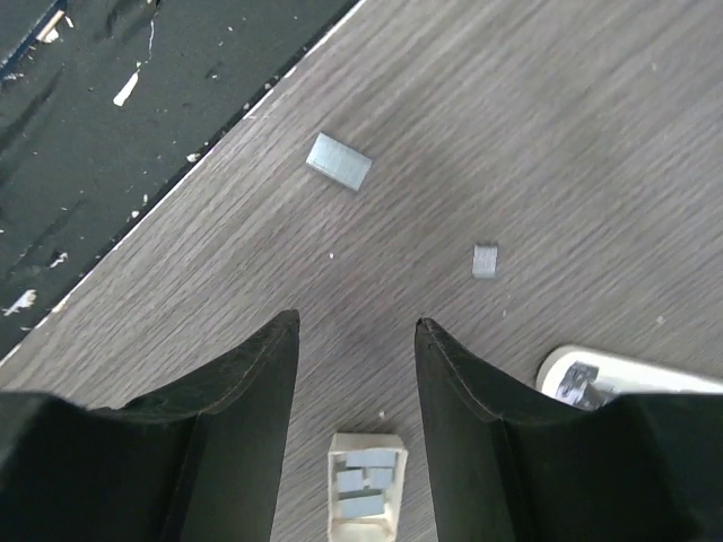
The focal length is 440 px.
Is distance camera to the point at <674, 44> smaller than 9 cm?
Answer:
No
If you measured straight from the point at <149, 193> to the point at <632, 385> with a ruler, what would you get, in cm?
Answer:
21.2 cm
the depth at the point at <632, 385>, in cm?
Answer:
19.1 cm
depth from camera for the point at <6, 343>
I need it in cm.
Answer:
17.7 cm
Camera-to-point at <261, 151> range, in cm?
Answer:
15.7 cm
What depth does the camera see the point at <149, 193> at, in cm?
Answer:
16.0 cm
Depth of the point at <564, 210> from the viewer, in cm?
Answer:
16.9 cm
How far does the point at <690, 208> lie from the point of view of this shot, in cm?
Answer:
17.1 cm
